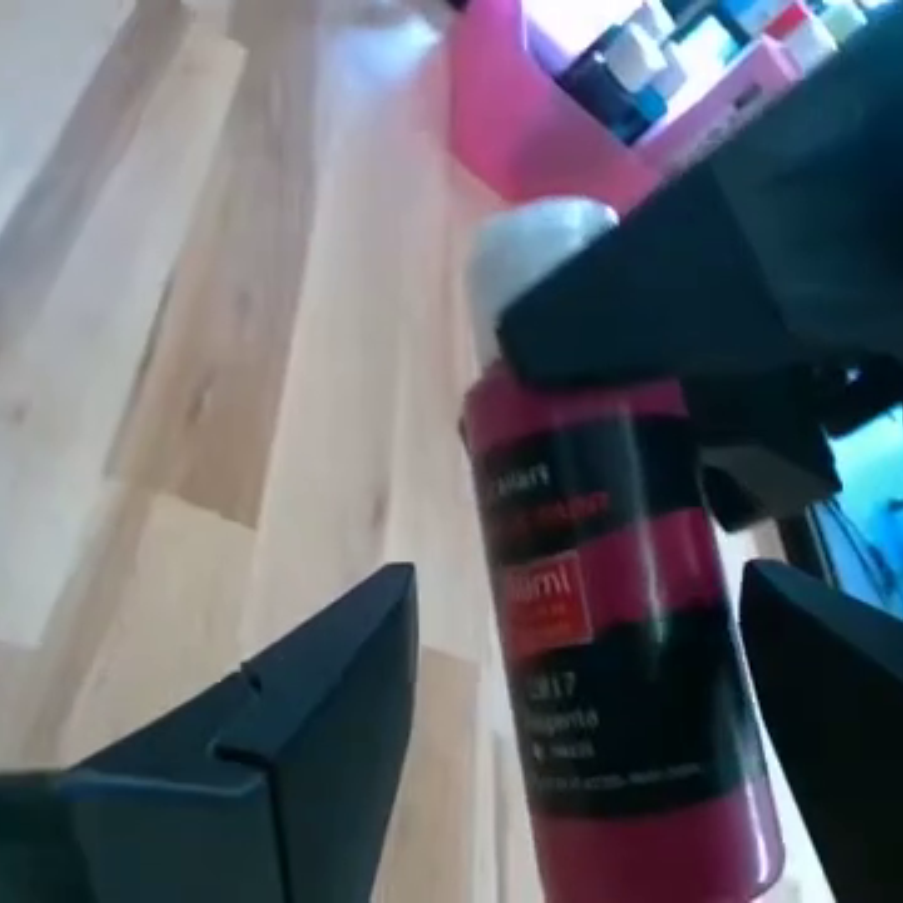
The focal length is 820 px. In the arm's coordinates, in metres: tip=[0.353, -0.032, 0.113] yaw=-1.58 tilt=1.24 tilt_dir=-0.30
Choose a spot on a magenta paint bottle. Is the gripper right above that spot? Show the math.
Magenta paint bottle: at (655, 826)
Where the gripper would land: (596, 590)
Error right in the picture ≈ 0.014 m
Error up in the picture ≈ -0.026 m
Picture right, in the arm's axes = (cos(yaw), sin(yaw)) = (cos(-1.58), sin(-1.58)) = (-0.009, -1.000)
Picture up, in the arm's axes = (-sin(yaw), cos(yaw)) = (1.000, -0.009)
Move = error right × picture right + error up × picture up = 0.014 × (-0.009, -1.000) + (-0.026) × (1.000, -0.009) = (-0.026, -0.014) m
Goal = tip + move = (0.353, -0.032) + (-0.026, -0.014) = (0.327, -0.046) m
Length of the move = √((-0.026)² + (-0.014)²) = 0.030 m
Lined up (within 0.02 m)? 0.030 ≥ 0.02, so no
